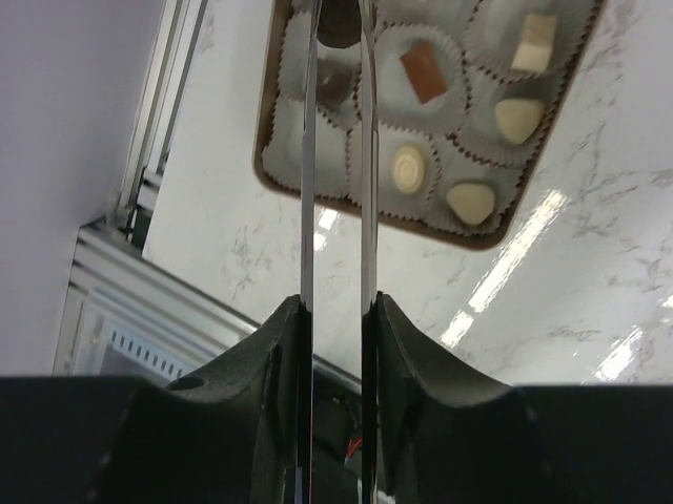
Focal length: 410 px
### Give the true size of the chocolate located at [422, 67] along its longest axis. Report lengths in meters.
0.035 meters

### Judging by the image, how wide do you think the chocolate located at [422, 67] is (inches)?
0.8 inches

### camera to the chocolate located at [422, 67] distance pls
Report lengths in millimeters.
280 millimeters

